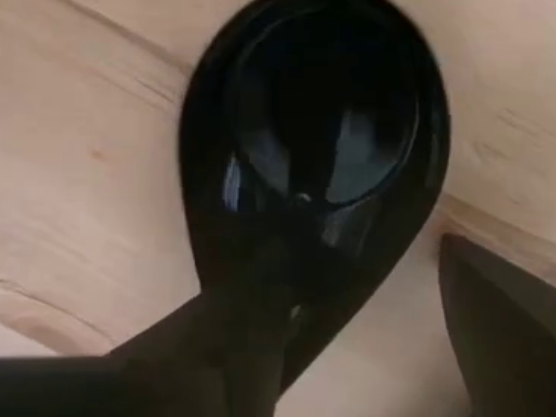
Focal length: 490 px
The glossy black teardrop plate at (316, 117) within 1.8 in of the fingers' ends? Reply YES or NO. YES
